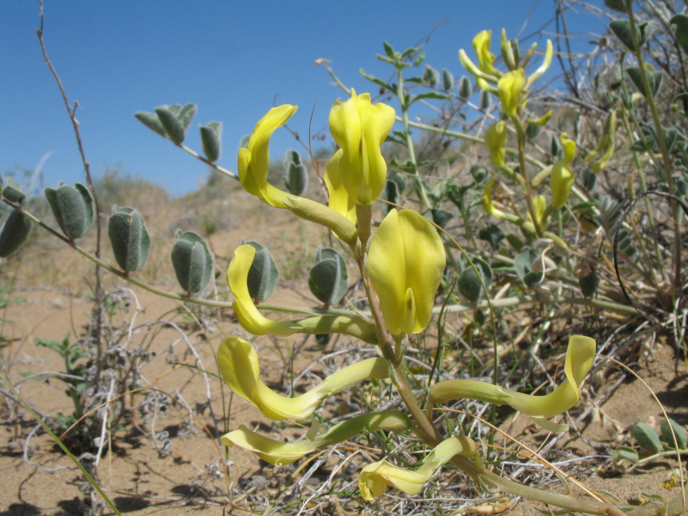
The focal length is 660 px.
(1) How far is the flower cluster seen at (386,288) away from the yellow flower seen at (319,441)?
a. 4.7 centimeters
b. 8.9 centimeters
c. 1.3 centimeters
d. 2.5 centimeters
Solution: d.
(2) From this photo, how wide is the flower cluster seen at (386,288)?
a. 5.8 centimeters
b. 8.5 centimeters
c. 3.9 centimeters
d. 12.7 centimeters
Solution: a.
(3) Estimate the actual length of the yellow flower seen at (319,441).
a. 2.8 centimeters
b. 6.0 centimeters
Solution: a.
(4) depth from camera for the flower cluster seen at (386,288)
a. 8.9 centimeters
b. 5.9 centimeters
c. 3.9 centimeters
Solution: a.
